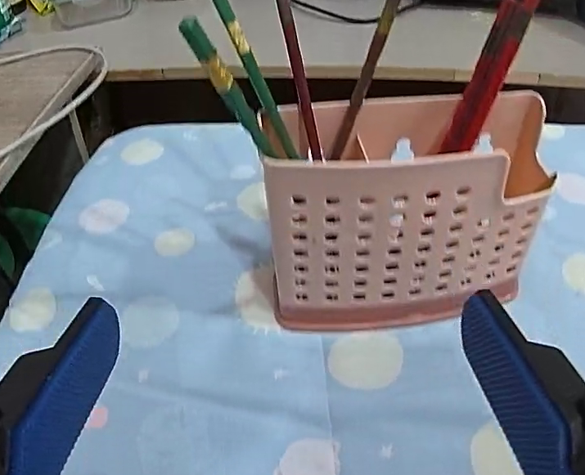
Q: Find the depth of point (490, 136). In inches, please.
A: 12.8 in
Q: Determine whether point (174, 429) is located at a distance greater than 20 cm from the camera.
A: Yep
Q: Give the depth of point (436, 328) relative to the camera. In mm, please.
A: 351 mm
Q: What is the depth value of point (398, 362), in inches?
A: 13.1 in
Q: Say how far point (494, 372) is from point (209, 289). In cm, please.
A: 30.8 cm
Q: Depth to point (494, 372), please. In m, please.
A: 0.096 m
